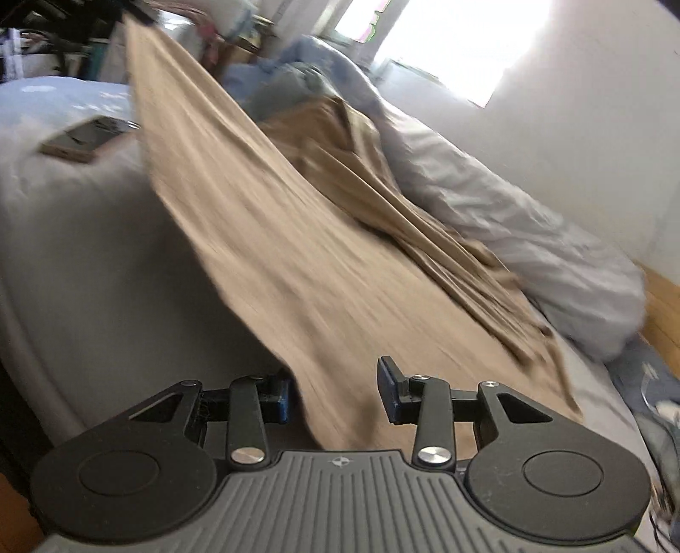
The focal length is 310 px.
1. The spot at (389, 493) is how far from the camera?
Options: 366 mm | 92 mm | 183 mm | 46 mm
46 mm
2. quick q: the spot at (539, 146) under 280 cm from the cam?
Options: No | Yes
Yes
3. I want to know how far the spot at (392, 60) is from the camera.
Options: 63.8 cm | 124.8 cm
124.8 cm
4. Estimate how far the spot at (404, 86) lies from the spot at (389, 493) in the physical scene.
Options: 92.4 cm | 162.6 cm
162.6 cm
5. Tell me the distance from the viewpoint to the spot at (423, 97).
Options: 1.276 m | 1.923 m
1.276 m
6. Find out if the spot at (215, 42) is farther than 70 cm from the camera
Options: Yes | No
Yes
